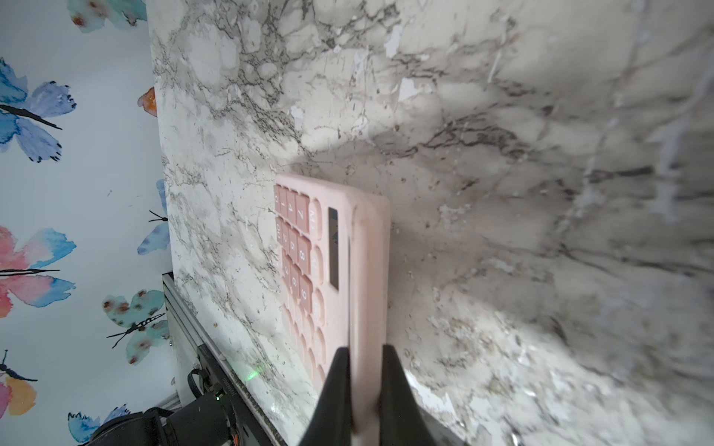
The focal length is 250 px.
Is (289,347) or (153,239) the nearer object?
(289,347)

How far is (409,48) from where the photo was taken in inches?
4.59

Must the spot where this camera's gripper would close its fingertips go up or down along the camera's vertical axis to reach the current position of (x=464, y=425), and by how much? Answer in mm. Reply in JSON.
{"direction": "down", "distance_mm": 47}

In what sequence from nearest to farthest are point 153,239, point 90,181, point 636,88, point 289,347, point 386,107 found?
point 636,88 < point 386,107 < point 289,347 < point 90,181 < point 153,239

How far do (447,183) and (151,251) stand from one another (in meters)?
0.57

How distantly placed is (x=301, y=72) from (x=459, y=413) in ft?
0.68

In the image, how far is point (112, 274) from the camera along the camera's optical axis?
1.460 ft

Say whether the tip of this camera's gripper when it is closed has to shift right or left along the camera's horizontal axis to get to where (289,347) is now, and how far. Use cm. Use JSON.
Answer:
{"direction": "left", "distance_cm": 6.3}

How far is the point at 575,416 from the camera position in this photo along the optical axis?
9.8cm

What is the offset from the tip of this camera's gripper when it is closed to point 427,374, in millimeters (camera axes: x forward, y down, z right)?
(43, 28, 38)

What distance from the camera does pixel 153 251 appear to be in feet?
1.58

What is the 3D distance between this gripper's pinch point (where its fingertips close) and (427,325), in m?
0.05

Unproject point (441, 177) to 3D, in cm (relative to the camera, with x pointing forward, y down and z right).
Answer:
(11.6, -1.9, 3.9)

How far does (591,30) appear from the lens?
0.258 feet

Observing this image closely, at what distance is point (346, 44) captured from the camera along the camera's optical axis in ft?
0.46

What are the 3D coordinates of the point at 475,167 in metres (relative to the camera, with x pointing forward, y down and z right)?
(0.106, -0.022, 0.050)

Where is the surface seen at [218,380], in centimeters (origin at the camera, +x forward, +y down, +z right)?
(33.5, 19.9, -18.8)

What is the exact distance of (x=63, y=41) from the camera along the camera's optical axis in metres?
0.34

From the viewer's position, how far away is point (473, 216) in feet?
0.36

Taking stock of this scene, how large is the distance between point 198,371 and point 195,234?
0.19 m

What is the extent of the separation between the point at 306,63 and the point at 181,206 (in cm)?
31.3

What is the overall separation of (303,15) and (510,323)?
195 mm

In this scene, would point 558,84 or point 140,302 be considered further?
point 140,302

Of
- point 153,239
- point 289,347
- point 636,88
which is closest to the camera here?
point 636,88

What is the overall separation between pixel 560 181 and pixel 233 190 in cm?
25.9

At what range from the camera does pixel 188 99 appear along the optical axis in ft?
0.95

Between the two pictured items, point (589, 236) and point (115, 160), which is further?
point (115, 160)
